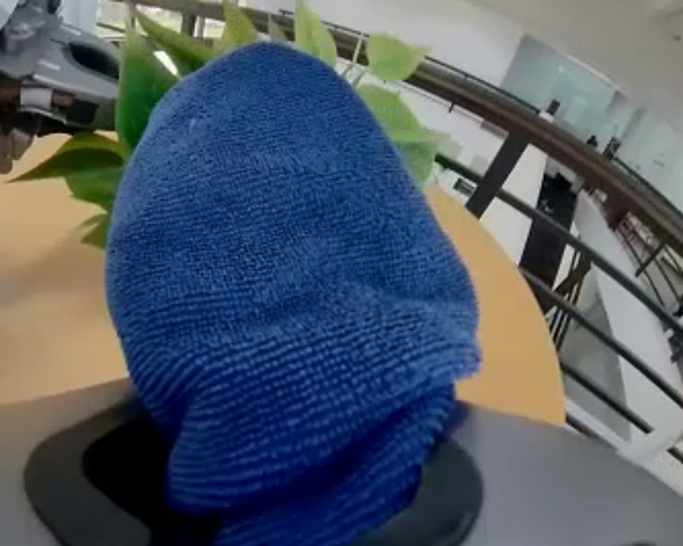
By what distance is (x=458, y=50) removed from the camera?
14.493 feet

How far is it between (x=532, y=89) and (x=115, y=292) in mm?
6185

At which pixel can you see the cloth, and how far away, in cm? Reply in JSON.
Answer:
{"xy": [284, 263], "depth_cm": 7.5}

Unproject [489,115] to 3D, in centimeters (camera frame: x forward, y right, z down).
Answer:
(77.4, 41.9, -40.1)

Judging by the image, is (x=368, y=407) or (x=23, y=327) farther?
(x=23, y=327)

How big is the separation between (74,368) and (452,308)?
29.2 cm

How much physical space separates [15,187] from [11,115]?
267 millimetres

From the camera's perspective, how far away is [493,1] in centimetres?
373.5

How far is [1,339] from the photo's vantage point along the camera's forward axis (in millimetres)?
178

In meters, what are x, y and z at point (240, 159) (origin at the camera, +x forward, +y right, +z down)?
(0.074, -0.025, -0.029)

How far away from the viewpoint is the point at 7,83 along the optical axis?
9.1 centimetres

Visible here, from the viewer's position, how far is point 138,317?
0.220 feet

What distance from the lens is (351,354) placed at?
0.069 m

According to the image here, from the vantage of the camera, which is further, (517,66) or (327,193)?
(517,66)

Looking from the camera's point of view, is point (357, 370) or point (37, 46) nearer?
point (357, 370)

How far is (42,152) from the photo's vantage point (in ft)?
1.014

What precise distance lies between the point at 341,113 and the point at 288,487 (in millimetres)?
95

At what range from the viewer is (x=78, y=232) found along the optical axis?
11.05 inches
